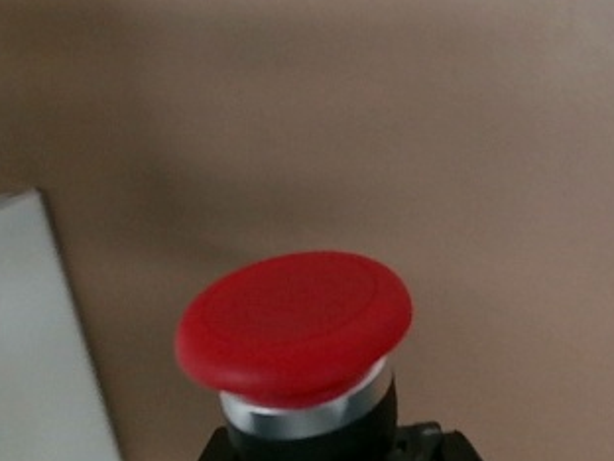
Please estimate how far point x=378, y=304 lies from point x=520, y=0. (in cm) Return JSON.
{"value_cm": 31.3}
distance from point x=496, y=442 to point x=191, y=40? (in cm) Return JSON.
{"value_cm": 30.4}
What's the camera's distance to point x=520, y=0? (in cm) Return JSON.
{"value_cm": 38.8}
